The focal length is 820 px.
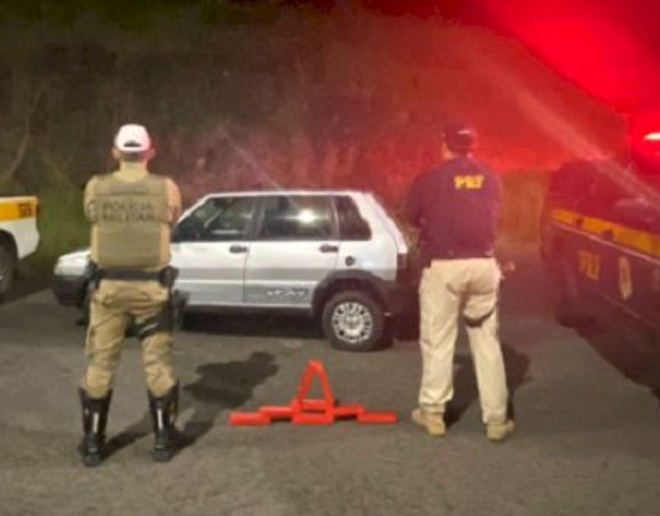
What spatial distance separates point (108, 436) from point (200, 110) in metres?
12.7

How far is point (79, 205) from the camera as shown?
1557 centimetres

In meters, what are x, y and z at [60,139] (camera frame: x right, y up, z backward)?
(-5.51, 2.43, -16.41)

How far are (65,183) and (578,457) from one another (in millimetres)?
13132

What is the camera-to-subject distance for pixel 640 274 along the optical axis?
654 cm

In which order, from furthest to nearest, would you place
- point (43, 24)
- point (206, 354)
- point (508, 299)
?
1. point (43, 24)
2. point (508, 299)
3. point (206, 354)

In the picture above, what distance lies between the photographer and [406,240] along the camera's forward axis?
8.08 meters

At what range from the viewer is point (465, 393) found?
6654mm

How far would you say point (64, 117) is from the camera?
16476mm

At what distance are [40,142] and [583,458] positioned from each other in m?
13.8

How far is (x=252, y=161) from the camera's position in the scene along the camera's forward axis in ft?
57.0

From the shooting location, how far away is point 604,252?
298 inches

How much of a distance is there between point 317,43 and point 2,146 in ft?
23.6

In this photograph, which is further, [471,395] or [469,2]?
[469,2]

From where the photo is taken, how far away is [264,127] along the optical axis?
58.1 feet

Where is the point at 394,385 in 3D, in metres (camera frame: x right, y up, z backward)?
(0.52, -1.04, -6.89)

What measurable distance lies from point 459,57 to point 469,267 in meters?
15.1

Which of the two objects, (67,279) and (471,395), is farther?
(67,279)

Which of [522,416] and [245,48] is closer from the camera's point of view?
[522,416]

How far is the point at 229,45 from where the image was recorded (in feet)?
58.3

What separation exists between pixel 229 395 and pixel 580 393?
9.14ft

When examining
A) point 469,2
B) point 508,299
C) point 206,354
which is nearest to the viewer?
point 206,354

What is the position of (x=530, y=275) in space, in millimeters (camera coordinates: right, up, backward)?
(3164, -269, -13297)
